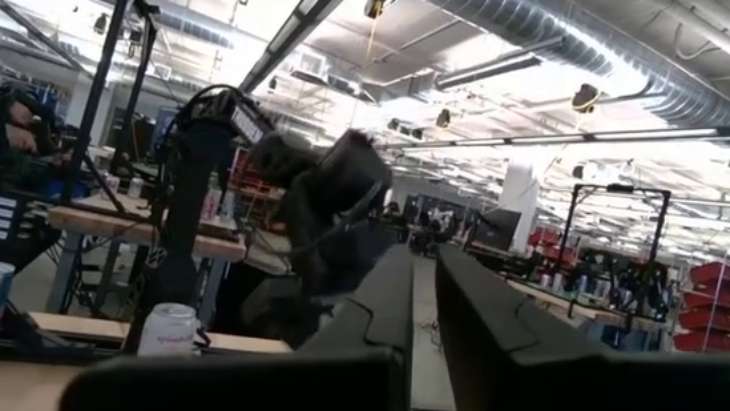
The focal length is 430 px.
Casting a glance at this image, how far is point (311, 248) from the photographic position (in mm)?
430

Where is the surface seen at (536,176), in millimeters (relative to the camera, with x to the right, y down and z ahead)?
(1941, -331, 4837)

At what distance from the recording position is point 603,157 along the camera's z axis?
4855mm

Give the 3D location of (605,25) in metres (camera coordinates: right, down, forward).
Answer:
(1.669, -1.243, 2.909)

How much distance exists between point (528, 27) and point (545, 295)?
1.904 metres

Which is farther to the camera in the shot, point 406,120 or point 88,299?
point 406,120

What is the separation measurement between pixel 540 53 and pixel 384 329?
346.8 cm

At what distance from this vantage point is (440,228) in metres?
5.030

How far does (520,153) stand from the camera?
515.1 centimetres

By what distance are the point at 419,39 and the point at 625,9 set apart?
1.902m

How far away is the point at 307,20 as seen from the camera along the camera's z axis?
11.424 feet

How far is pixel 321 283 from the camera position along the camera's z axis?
41.4 centimetres

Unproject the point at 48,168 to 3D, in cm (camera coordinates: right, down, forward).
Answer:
(-147.8, -17.4, 203.9)

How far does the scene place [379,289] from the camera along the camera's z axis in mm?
81

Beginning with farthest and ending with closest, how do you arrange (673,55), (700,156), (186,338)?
(700,156) → (673,55) → (186,338)

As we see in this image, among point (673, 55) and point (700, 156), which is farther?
point (700, 156)

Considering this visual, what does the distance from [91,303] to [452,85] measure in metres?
3.697

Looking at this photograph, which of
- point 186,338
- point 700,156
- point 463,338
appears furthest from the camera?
point 700,156

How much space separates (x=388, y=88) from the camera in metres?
5.251

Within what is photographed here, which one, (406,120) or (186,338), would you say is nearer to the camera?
(186,338)

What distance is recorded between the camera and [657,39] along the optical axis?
3052 mm

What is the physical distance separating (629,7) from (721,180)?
9.973 feet

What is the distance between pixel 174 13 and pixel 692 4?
14.767 ft
